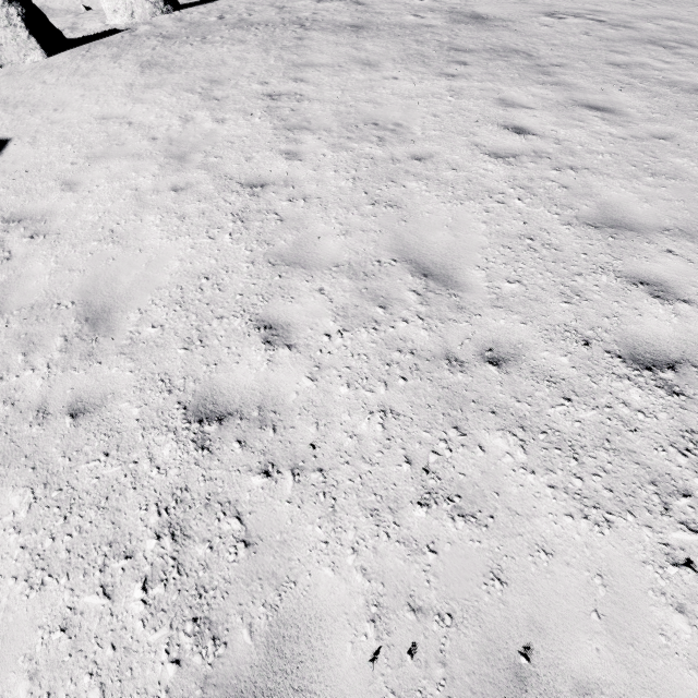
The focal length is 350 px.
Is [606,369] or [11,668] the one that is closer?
[11,668]

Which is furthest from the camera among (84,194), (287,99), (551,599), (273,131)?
(287,99)

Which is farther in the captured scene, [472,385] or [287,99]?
[287,99]

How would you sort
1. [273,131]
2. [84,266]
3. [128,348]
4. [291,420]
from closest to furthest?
[291,420] → [128,348] → [84,266] → [273,131]

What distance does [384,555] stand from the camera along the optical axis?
249 cm

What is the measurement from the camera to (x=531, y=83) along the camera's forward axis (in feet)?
25.5

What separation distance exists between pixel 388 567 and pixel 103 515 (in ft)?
7.67

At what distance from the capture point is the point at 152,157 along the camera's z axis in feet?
22.6

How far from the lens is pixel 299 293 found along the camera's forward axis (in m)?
4.16

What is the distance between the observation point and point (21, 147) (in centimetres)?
786

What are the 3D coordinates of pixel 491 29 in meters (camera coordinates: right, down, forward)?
(4.40, -9.85, 10.78)

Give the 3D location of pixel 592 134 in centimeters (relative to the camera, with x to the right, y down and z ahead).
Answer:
(426, -374, 610)

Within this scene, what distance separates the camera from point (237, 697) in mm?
2127

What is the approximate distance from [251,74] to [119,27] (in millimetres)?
11705

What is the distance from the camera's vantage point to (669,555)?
233 cm

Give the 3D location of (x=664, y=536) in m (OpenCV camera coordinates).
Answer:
(2.17, 1.29, 2.40)

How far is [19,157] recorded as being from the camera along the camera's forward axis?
7.53 metres

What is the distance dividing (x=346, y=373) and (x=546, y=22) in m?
14.6

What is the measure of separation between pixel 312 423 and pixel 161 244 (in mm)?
3745

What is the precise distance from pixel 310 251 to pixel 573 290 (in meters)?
3.15

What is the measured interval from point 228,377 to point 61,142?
8.34m

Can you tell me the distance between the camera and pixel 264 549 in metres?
2.59

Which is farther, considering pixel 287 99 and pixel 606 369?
pixel 287 99
